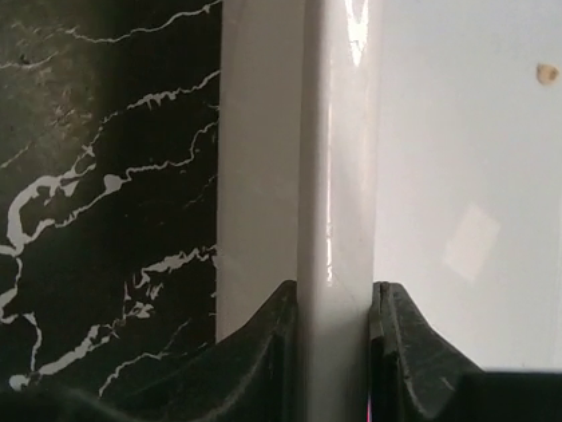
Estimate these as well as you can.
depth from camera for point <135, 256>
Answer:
246 millimeters
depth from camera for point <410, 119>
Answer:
293 millimeters
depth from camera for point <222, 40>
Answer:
251 millimeters
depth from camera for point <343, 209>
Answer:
113 millimeters
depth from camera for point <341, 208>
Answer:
113 millimeters
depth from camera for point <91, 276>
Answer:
240 millimeters
